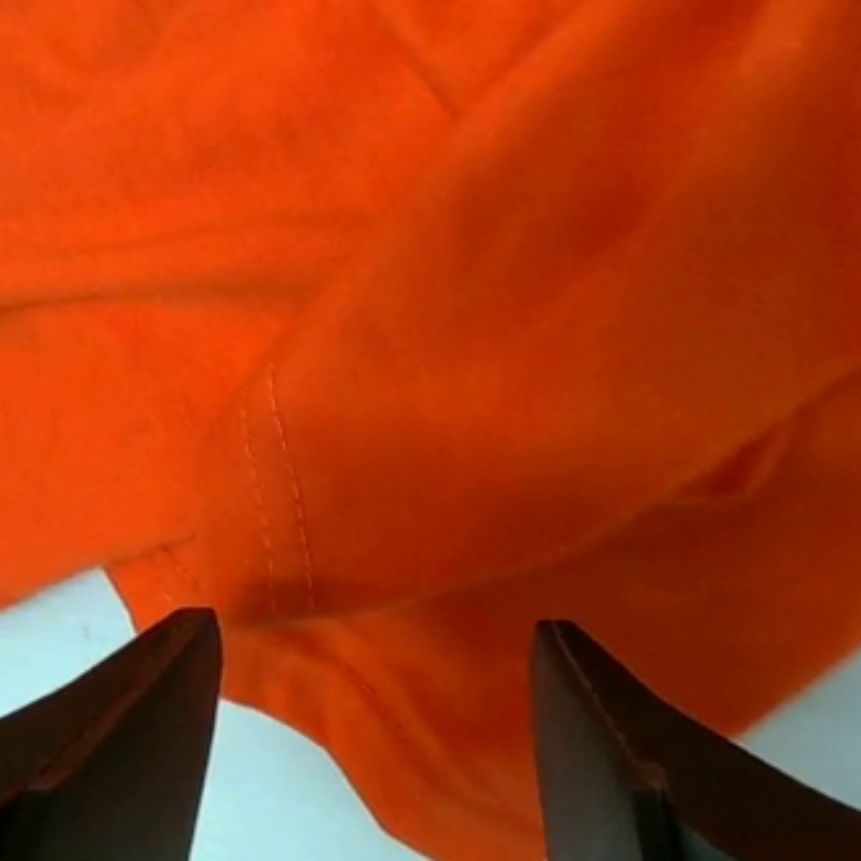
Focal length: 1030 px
fingertips to the stitched hem at pixel (276,519) under 10 centimeters? True or false?
true

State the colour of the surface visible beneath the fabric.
The surface is a pale, bluish white.

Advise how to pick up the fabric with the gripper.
Pinch a raised fold or an edge of the cloth between both fingers and lift slowly so it doesn't slip out.

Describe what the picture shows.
A close-up of crumpled orange fabric with lines of stitching lies on a pale surface, with two dark gripper fingers reaching in from the bottom.

